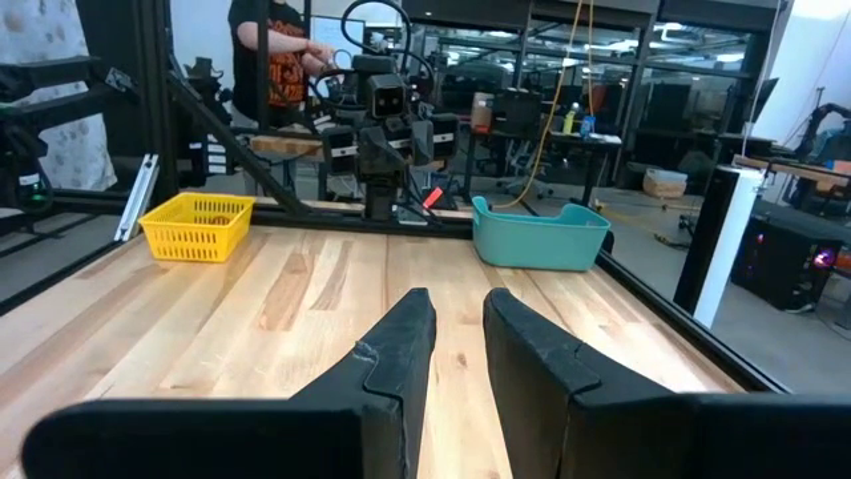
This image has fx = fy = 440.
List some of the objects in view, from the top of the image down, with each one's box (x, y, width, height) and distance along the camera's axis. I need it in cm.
- office chair: [475, 137, 34, 41], 421.3 cm
- office chair: [496, 140, 58, 60], 421.9 cm
- cardboard box: [642, 169, 45, 31], 482.2 cm
- yellow plastic basket: [140, 193, 115, 69], 54.8 cm
- teal plastic bin: [473, 197, 137, 74], 64.4 cm
- black computer tower: [731, 217, 111, 93], 269.9 cm

